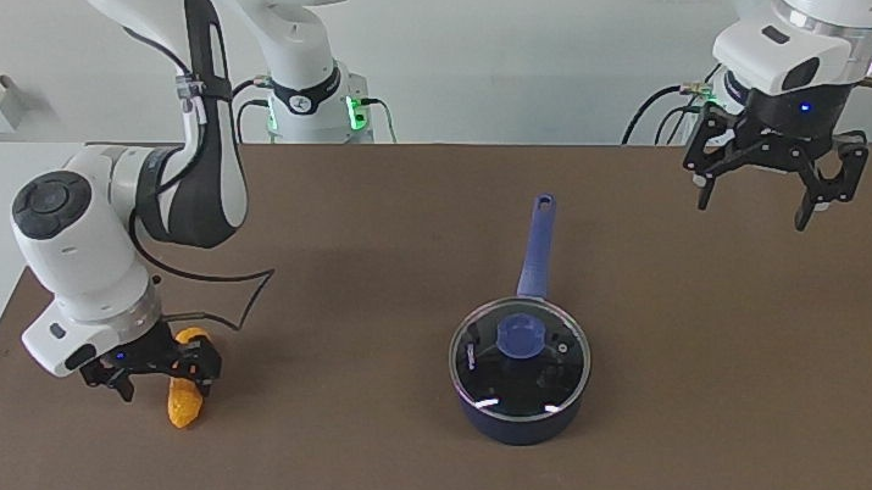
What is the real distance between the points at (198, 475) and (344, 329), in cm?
25.6
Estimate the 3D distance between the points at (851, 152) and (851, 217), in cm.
56.8
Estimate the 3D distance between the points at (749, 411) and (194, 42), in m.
0.771
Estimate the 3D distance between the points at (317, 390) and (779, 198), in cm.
74.9
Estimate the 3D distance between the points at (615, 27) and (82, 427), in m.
1.426
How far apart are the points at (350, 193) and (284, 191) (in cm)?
10.5
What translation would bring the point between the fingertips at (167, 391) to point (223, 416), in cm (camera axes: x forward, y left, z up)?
1.1, -6.6, -3.3
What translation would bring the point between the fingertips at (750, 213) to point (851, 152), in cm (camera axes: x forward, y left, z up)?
-8.1, -6.0, 4.4
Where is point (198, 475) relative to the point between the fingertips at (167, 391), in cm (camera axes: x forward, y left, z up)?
-3.6, -5.3, -9.6
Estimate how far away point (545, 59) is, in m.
1.895
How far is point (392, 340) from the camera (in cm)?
101.7
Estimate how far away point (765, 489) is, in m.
0.901
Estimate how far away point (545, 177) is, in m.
1.206
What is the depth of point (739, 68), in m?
0.545
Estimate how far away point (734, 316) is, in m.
1.049
